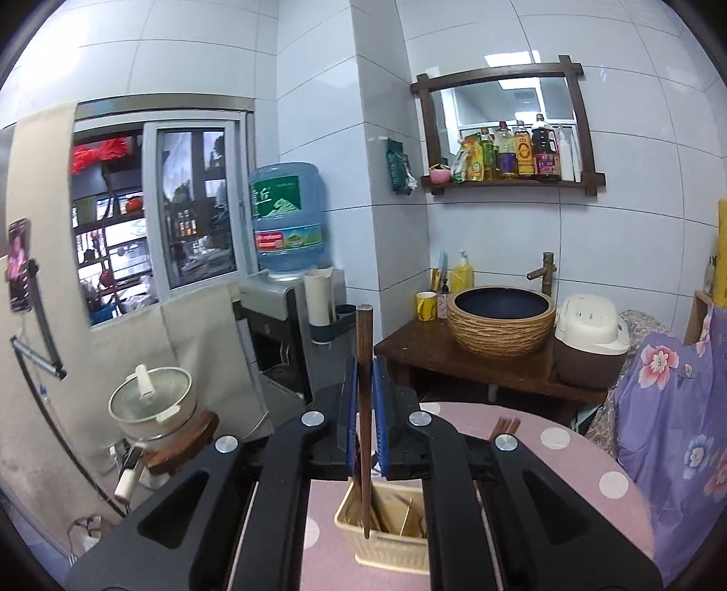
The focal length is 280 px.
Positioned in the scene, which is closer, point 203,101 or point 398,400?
point 398,400

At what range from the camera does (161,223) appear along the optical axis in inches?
31.87

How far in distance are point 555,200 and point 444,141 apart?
0.55 m

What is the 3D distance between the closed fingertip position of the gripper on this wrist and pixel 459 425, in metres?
0.53

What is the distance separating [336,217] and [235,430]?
1.03 metres

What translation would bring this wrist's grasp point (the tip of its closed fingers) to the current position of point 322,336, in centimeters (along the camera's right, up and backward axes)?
(-13.7, -10.3, -77.5)

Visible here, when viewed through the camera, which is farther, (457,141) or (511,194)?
(457,141)

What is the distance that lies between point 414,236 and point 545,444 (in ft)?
3.01

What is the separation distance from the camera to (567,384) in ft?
1.89

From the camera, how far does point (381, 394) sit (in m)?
0.10

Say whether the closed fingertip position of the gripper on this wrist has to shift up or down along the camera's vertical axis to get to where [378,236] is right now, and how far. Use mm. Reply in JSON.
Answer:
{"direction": "up", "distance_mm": 233}

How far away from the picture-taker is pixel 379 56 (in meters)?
0.83

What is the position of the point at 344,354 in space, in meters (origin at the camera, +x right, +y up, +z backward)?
(-0.080, -0.249, -1.126)

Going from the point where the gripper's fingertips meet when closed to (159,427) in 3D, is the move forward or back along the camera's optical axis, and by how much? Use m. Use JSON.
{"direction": "forward", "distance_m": 0.362}

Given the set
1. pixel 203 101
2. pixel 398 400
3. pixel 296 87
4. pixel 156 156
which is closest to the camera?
pixel 398 400

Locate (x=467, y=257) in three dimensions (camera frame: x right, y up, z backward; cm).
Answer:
(44.4, 15.3, -114.4)

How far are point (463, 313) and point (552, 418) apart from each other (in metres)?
0.45

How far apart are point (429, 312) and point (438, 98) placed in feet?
3.17

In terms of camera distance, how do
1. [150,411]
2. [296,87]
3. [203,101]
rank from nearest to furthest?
1. [150,411]
2. [203,101]
3. [296,87]

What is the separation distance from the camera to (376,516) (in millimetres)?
276

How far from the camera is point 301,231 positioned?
3.002 ft

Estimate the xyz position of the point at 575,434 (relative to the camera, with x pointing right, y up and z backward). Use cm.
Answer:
(45.5, -30.4, -41.3)

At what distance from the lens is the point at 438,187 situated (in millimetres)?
1073

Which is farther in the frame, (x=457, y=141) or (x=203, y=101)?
(x=457, y=141)

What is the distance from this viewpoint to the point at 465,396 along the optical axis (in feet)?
3.12

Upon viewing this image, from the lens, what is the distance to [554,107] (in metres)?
0.72

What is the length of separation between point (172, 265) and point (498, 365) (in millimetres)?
1176
